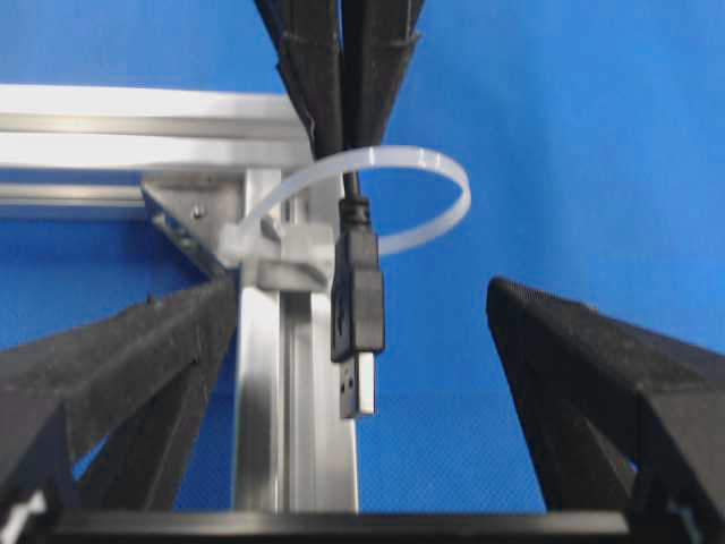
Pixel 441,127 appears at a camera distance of 26.5 cm.
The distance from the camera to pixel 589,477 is 11.6 cm.
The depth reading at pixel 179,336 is 11.9 cm.
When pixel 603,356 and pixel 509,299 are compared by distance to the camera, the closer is pixel 603,356.
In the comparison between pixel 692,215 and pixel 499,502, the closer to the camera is pixel 499,502.
